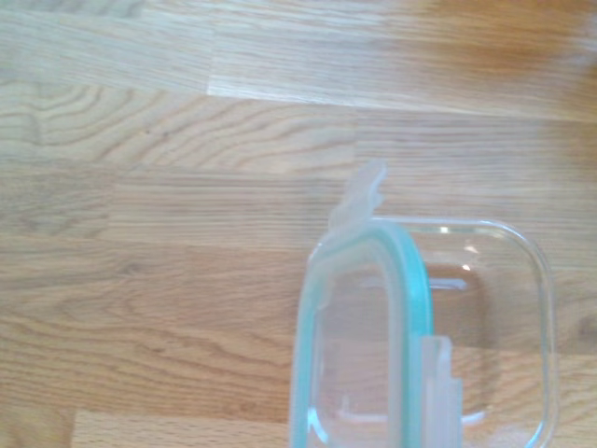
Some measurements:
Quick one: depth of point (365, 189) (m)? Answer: ~0.355 m
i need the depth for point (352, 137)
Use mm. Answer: ~366 mm
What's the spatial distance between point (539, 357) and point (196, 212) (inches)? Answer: ~9.0 in
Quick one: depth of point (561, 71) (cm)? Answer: ~38.1 cm
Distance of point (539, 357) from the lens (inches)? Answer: ~13.4 in
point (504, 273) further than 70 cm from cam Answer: no
